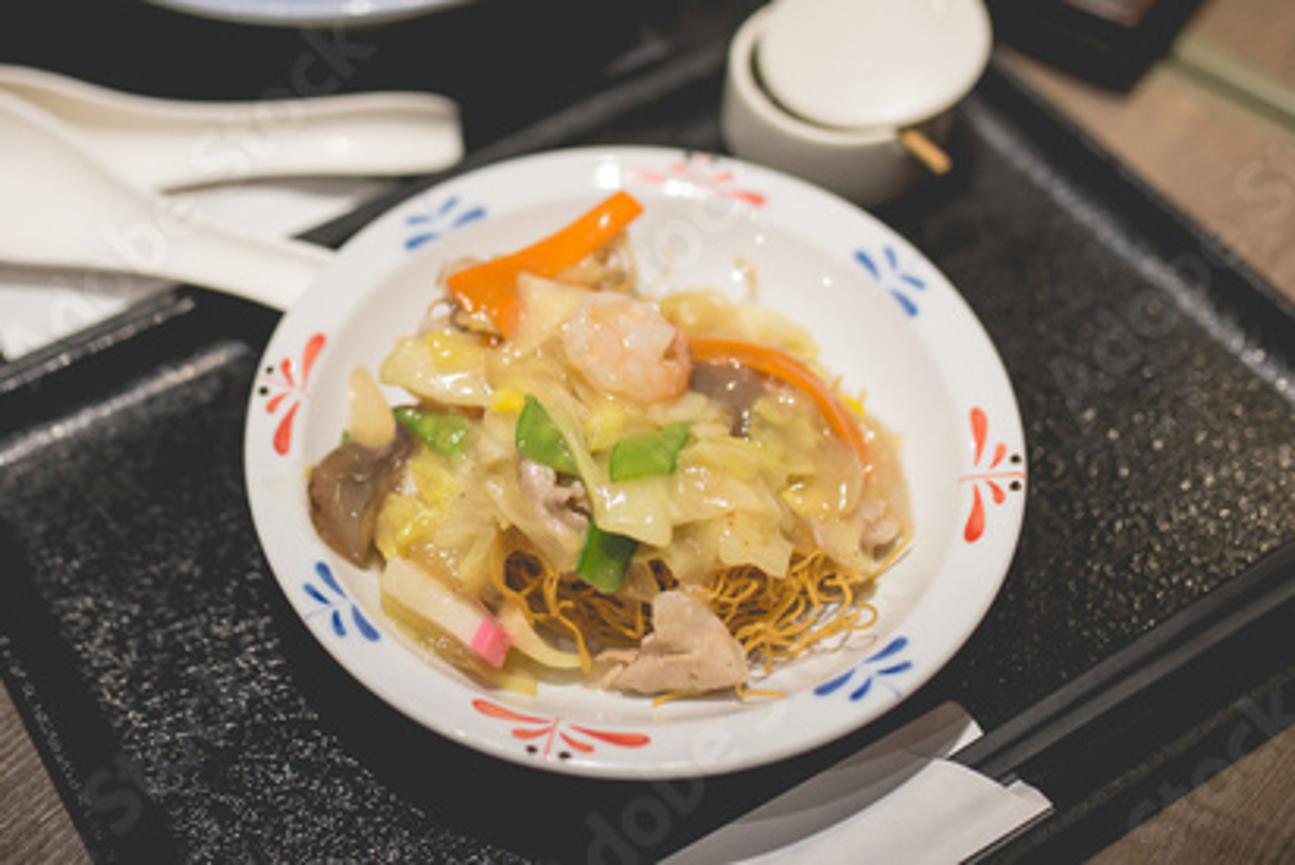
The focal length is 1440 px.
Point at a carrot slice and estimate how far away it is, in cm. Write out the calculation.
Location: (539, 262)
Edges: (463, 306), (639, 202)
Span in the image = √((639 - 463)² + (306 - 202)²) = 204 px
True span ≈ 6.4 cm
Depth = focal length × true span / span in the image = 1440 × 6.4 / 204 = 45.2 cm
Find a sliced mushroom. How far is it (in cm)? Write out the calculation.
Location: (356, 492)
Edges: (328, 545), (400, 426)
Span in the image = √((400 - 328)² + (545 - 426)²) = 139 px
True span ≈ 4.0 cm
Depth = focal length × true span / span in the image = 1440 × 4.0 / 139 = 41.4 cm
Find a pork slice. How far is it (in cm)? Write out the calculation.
Location: (677, 652)
Edges: (601, 671), (733, 640)
Span in the image = √((733 - 601)² + (671 - 640)²) = 136 px
True span ≈ 3.6 cm
Depth = focal length × true span / span in the image = 1440 × 3.6 / 136 = 38.1 cm
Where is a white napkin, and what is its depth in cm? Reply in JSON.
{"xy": [108, 294], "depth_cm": 50.6}
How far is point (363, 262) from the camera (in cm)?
45.9
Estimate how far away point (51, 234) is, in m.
0.508
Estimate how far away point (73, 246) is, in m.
0.503
